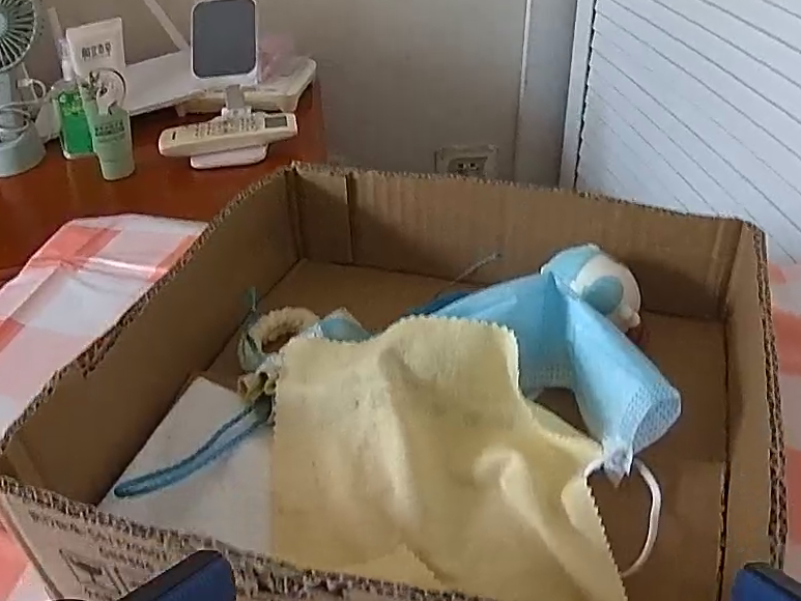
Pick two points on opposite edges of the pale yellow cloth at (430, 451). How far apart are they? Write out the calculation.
Actual span ≈ 12.2 cm
Endpoints: (274, 423), (584, 480)
Apparent span = √((584 - 274)² + (480 - 423)²) = 315 px
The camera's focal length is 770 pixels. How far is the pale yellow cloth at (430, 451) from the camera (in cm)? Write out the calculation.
Distance from the camera = focal length × actual span / apparent span = 770 × 12.2 / 315 = 29.8 cm
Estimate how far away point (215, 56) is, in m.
0.657
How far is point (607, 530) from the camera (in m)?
0.287
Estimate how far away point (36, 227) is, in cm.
60.0
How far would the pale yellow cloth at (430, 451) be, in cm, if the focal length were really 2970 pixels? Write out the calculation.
Distance from the camera = focal length × actual span / apparent span = 2970 × 12.2 / 315 = 115.0 cm
